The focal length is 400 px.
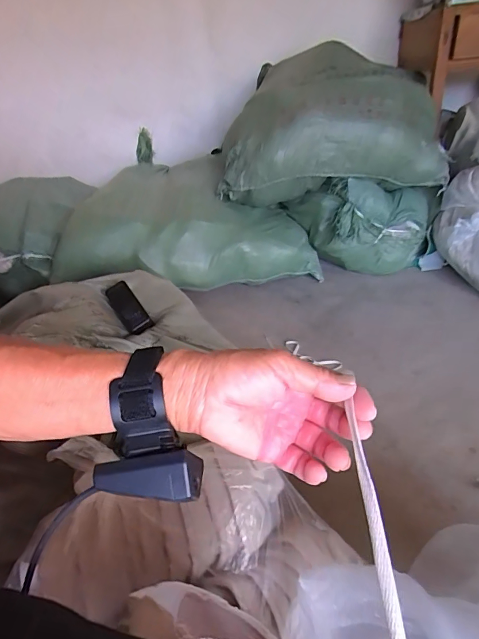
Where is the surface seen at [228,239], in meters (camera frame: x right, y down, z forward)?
(-0.036, -0.272, 1.353)

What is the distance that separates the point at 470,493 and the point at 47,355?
734mm

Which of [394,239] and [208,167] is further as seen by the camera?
[208,167]

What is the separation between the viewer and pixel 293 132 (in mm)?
1266

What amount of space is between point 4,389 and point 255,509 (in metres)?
0.351

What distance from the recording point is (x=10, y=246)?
1404 millimetres

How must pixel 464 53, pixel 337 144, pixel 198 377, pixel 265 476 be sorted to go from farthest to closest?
pixel 464 53 > pixel 337 144 > pixel 265 476 > pixel 198 377

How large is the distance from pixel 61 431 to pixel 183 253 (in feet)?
3.604

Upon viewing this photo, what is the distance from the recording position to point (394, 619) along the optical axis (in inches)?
7.58

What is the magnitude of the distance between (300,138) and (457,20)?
0.694 meters

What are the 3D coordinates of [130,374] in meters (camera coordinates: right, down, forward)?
(-0.074, 0.037, 0.267)

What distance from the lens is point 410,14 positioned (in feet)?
5.052

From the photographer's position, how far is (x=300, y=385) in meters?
0.271

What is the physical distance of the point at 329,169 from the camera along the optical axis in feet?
4.309

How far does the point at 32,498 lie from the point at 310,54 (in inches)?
63.80

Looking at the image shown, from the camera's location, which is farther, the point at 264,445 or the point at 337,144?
the point at 337,144

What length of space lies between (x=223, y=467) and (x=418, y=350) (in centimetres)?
76.5

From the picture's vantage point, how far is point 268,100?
4.510ft

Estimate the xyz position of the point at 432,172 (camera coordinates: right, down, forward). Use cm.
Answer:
(63.1, -48.1, 129.2)

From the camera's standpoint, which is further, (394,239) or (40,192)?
(40,192)

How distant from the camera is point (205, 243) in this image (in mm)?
1336

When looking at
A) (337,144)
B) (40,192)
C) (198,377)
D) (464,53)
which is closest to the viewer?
(198,377)

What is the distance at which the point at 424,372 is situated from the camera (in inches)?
38.26
